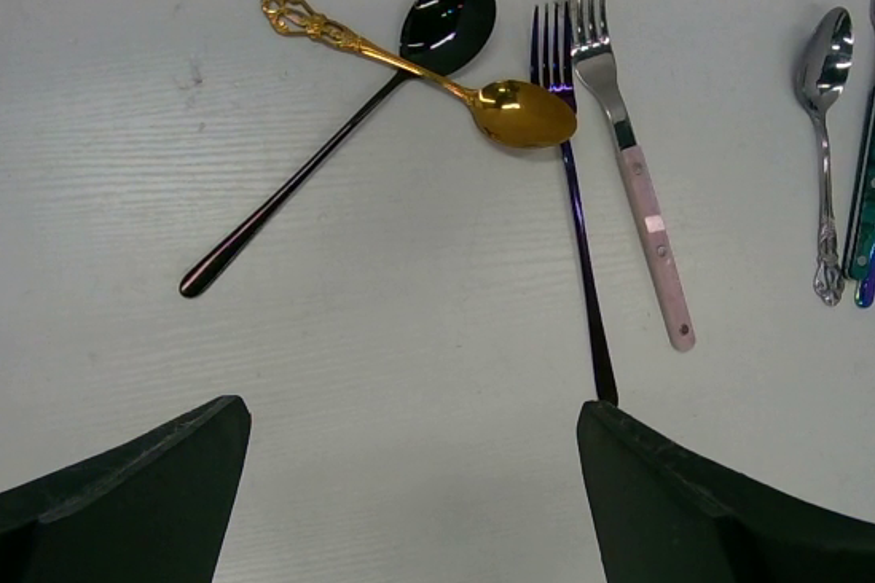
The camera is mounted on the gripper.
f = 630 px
Suppose a hand presses on the camera-view left side of the dark fork at (549, 48) and shoves it sideways; will the dark fork at (549, 48) go toward the gripper or away from the gripper?
Options: away from the gripper | toward the gripper
Answer: away from the gripper
Rotating the picture 90 degrees counterclockwise, which would sit farther left, the black spoon at (450, 21) or the gold spoon at (517, 115)?
Options: the black spoon | the gold spoon
Answer: the black spoon
